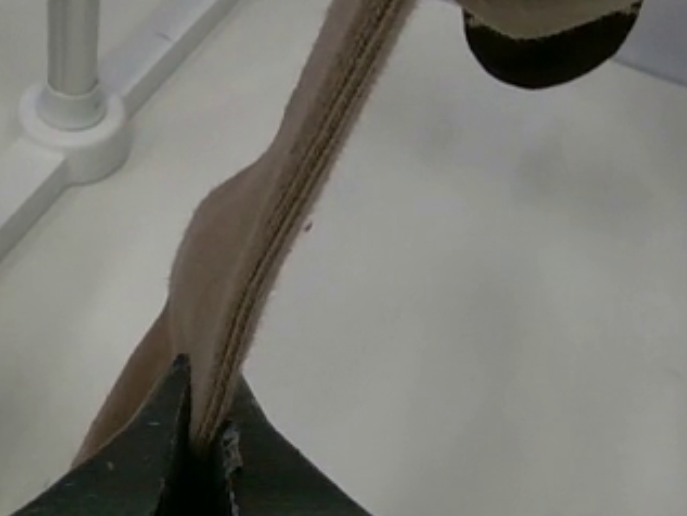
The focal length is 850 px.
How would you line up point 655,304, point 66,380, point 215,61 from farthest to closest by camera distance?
point 215,61, point 655,304, point 66,380

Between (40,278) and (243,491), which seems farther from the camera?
(40,278)

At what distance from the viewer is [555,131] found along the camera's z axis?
0.54 m

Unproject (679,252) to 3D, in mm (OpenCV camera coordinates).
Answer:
(180, -3, 490)

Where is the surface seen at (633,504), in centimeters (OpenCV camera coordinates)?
(12.2, 10.5, 38.0)

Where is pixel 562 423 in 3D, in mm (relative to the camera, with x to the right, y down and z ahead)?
(97, 75, 399)

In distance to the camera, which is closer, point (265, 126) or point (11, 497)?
point (11, 497)

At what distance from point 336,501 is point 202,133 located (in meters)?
0.40

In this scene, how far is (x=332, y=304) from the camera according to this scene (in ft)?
1.35

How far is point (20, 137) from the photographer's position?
40.9cm

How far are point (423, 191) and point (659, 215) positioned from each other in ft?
0.45

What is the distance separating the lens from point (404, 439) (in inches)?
14.72

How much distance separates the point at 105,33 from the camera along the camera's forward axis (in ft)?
1.66

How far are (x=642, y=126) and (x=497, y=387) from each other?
0.791ft

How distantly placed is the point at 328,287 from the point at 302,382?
0.06 meters

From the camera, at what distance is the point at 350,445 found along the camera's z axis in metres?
0.36

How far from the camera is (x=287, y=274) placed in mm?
419

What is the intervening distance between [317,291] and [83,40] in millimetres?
163

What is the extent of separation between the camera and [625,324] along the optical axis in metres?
0.45

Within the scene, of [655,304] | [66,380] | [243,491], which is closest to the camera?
[243,491]

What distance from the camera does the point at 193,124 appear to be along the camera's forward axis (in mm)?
473

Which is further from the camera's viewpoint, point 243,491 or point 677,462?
point 677,462

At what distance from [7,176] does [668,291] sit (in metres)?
0.34
